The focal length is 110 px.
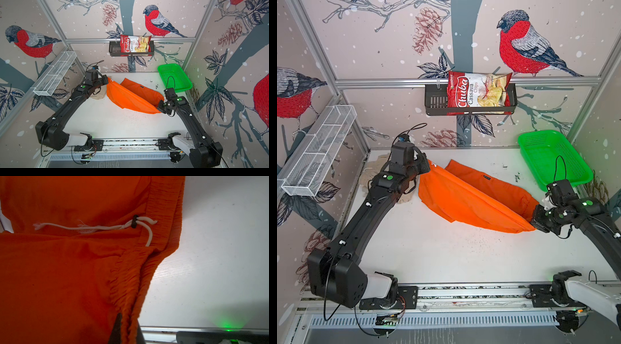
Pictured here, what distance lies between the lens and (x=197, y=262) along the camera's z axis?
0.671 feet

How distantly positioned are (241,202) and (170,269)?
0.14 meters

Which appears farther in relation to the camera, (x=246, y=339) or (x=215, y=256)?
(x=246, y=339)

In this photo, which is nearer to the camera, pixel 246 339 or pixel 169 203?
pixel 169 203

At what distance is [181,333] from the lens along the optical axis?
254 mm

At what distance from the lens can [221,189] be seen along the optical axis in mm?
161

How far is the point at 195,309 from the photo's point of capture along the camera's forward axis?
23.7cm

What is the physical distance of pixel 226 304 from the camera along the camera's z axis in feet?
0.70

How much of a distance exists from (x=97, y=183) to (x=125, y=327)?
229 millimetres

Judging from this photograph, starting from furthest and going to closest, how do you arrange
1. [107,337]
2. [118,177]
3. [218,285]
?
[218,285], [118,177], [107,337]

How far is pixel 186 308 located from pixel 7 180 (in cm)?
54.9

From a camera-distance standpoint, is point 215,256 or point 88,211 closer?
point 215,256

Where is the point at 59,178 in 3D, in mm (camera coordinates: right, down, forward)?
(-164, -167, 226)

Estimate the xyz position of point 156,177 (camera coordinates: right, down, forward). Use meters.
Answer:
(0.033, -0.117, 0.167)

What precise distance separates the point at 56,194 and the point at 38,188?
2.45 inches

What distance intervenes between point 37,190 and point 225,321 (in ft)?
1.60

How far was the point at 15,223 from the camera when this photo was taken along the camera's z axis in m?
0.32

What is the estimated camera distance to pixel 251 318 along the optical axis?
20.9cm

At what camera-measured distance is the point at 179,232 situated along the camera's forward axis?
17.7 cm

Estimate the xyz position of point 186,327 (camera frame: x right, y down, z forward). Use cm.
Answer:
(11.0, 13.3, 25.4)

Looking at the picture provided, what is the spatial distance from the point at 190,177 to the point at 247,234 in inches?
4.44

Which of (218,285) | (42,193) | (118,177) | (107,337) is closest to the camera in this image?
(107,337)

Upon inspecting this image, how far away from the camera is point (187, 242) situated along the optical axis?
19.9 centimetres
